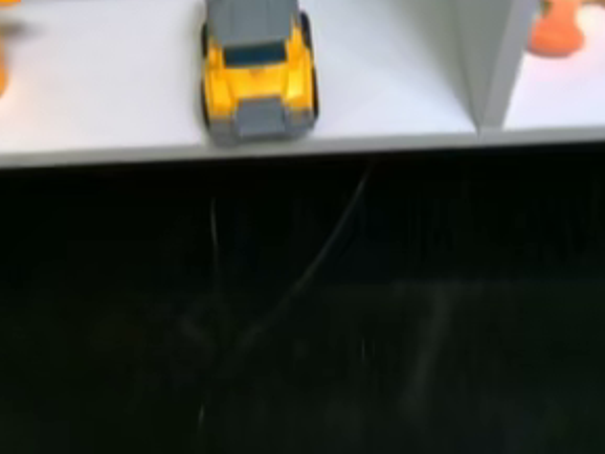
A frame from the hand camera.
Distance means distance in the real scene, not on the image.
Q1. Pixel x=503, y=273 to pixel x=36, y=365, how far?
A1. 0.293 m

Q2. How far would I have to move to get from pixel x=206, y=419 to pixel x=78, y=411 in a straight line?
A2. 0.075 m

Q3. Along the viewing direction, how far away is pixel x=206, y=419?
A3. 0.379 m

